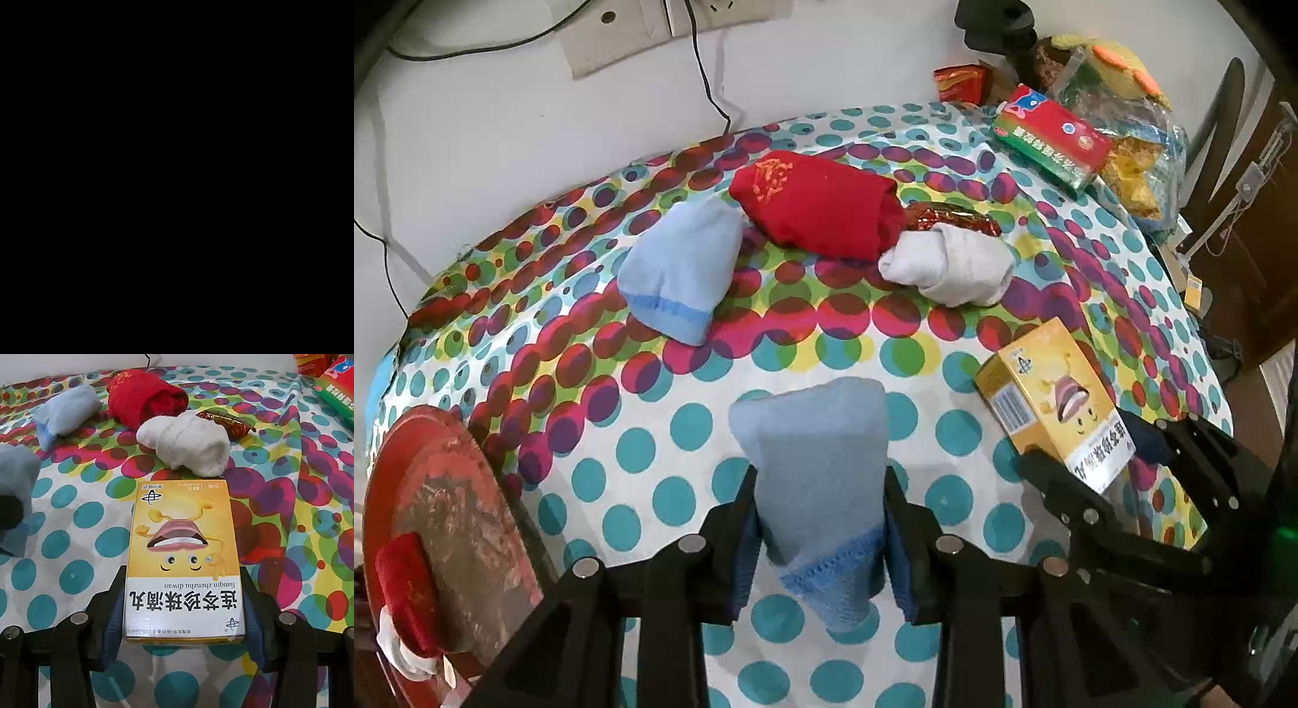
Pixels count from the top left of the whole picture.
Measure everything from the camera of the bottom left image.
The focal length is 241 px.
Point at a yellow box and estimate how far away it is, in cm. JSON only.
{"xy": [184, 557], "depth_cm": 10.3}
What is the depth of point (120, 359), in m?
0.32
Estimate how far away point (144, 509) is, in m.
0.12
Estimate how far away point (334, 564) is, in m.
0.13
